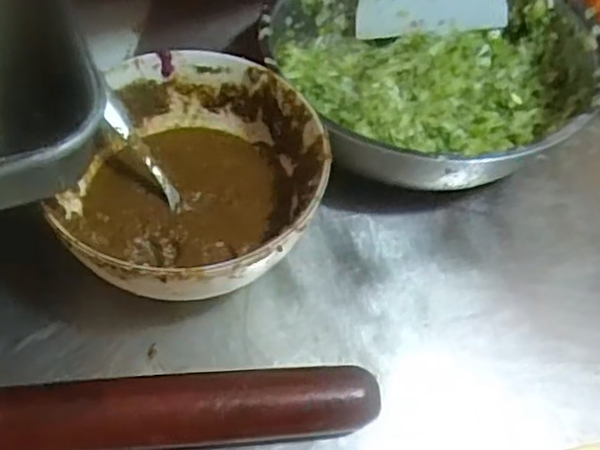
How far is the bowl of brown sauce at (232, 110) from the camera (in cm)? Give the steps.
Edges: (250, 61), (137, 296)
Real size ≈ 16.8 cm
Apparent size = sqrt((250 - 137)^2 + (296 - 61)^2) = 261 px
Focal length ≈ 710 px
Distance = focal length * real size / apparent size = 710 * 16.8 / 261 = 45.7 cm
